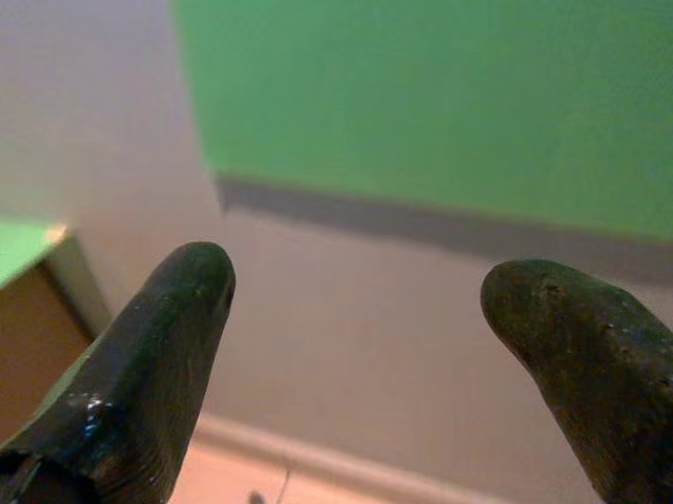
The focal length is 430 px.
Operator: What distance separates the spot at column 153, row 103 from the camera (m)?
Robot: about 0.40 m
Operator: Pick the farther one: the spot at column 549, row 265 or the spot at column 553, row 174.
Robot: the spot at column 553, row 174
Operator: Need the camera-distance difference: the spot at column 496, row 155 minus the spot at column 616, row 371. (in m)
Robot: about 0.26 m
Operator: need distance the spot at column 339, row 45 to the spot at column 312, row 212
(in m)
Robot: about 0.16 m
Operator: What's the depth to the spot at column 339, row 45 (m)?
Robot: about 0.31 m
